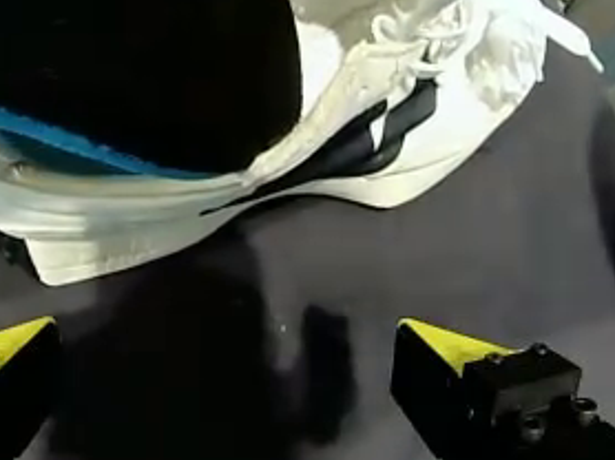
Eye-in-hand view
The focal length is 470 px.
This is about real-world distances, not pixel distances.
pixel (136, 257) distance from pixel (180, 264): 22mm
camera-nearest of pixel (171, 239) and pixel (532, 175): pixel (171, 239)
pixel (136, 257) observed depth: 177mm
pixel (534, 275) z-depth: 238mm
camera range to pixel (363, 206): 220mm
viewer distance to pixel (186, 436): 180mm
